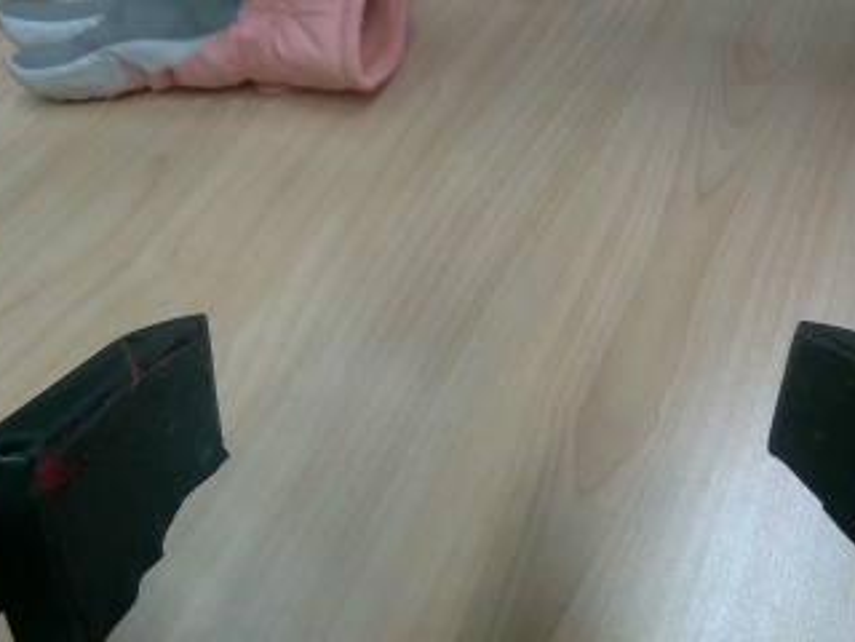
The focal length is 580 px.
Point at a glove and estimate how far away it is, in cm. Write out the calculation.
Position in the image: (105, 46)
Endpoints: (20, 49), (402, 49)
Span in pixels = 402 - 20 = 382 px
Actual span ≈ 18.5 cm
Distance from the camera = focal length * actual span / span in pixels = 580 * 18.5 / 382 = 28.1 cm
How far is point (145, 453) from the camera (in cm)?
7.1
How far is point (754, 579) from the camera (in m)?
0.156
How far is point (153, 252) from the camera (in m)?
0.234
